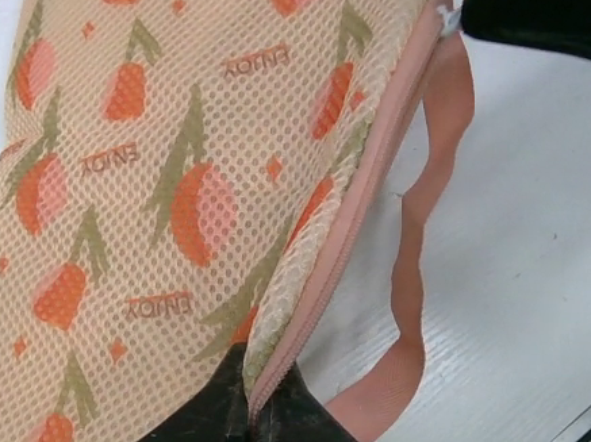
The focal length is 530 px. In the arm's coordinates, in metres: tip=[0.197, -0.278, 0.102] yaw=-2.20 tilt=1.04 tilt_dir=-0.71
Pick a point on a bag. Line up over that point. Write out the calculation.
Bag: at (208, 118)
Spot straight below the gripper: (242, 362)
Error right in the picture ≈ -0.017 m
Error up in the picture ≈ 0.081 m
Picture right, in the arm's axes = (cos(yaw), sin(yaw)) = (cos(-2.20), sin(-2.20)) = (-0.589, -0.808)
Picture up, in the arm's axes = (-sin(yaw), cos(yaw)) = (0.808, -0.589)
Move = error right · picture right + error up · picture up = -0.017 · (-0.589, -0.808) + 0.081 · (0.808, -0.589) = (0.075, -0.034) m
New position = tip + move = (0.197, -0.278) + (0.075, -0.034) = (0.272, -0.312) m
Distance to move = √(0.075² + (-0.034)²) = 0.082 m
Lined up before the move (within 0.02 m)? 0.082 ≥ 0.02, so no
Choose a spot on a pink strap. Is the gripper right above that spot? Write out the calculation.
Pink strap: at (368, 408)
Spot straight below the gripper: (242, 362)
Error right in the picture ≈ 0.058 m
Error up in the picture ≈ -0.021 m
Picture right, in the arm's axes = (cos(yaw), sin(yaw)) = (cos(-2.20), sin(-2.20)) = (-0.589, -0.808)
Picture up, in the arm's axes = (-sin(yaw), cos(yaw)) = (0.808, -0.589)
Move = error right · picture right + error up · picture up = 0.058 · (-0.589, -0.808) + (-0.021) · (0.808, -0.589) = (-0.051, -0.034) m
New position = tip + move = (0.197, -0.278) + (-0.051, -0.034) = (0.146, -0.312) m
Distance to move = √((-0.051)² + (-0.034)²) = 0.061 m
Lined up (within 0.02 m)? 0.061 ≥ 0.02, so no
